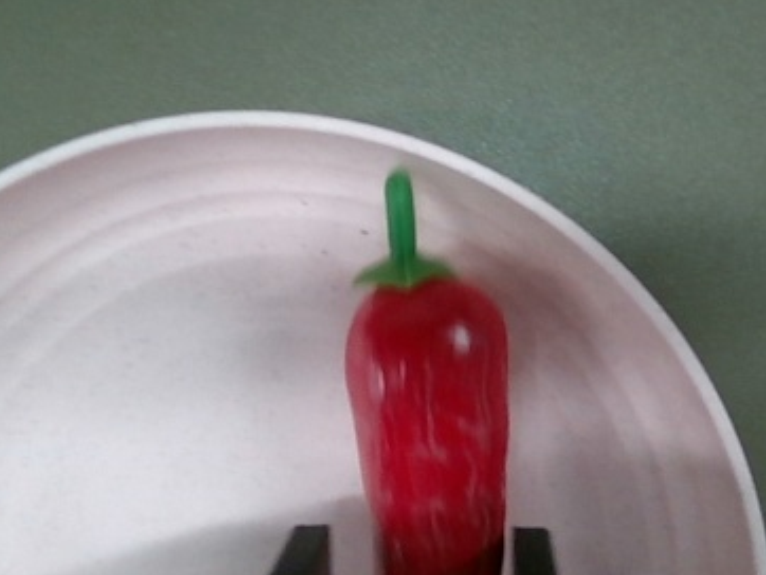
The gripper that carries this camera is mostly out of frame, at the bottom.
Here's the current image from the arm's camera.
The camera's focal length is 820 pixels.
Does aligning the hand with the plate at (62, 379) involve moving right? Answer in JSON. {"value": false}
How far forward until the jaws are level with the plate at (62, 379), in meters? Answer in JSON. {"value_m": 0.01}
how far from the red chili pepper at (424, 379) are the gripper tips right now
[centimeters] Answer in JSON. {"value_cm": 5}
